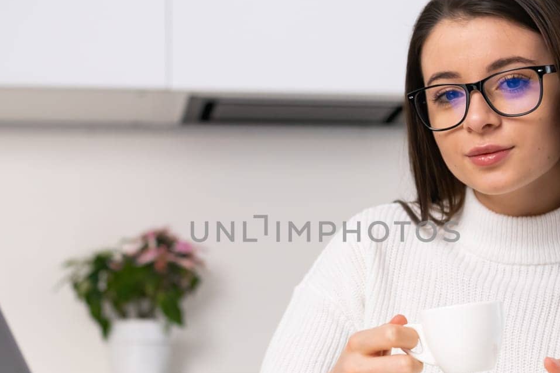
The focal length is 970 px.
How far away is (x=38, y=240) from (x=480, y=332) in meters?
2.05

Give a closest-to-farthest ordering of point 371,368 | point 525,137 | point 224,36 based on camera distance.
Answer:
point 371,368, point 525,137, point 224,36

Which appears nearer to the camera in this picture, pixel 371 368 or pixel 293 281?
pixel 371 368

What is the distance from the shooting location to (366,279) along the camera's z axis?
1.34 m

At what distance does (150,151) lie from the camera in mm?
2764

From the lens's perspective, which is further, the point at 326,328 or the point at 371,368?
the point at 326,328

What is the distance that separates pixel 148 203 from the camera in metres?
2.74

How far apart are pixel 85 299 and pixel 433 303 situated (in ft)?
4.75

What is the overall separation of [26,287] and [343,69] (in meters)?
1.06

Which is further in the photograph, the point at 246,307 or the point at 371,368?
the point at 246,307

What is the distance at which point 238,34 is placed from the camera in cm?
245

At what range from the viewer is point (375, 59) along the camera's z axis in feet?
8.11

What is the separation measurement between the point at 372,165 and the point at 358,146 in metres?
0.07

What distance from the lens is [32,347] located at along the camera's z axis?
8.74ft

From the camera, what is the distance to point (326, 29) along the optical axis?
2472 millimetres

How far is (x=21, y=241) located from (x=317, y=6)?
1.04 metres

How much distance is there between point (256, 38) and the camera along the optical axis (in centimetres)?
245

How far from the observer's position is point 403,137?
283 centimetres

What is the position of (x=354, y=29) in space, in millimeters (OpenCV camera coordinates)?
(191, -400, 2479)

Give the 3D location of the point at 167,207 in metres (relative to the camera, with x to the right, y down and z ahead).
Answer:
(-0.32, 0.06, 2.75)

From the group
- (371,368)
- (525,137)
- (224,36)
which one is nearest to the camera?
(371,368)

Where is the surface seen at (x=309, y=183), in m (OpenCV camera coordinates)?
(0.08, -0.01, 2.80)

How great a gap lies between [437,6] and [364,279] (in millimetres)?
386
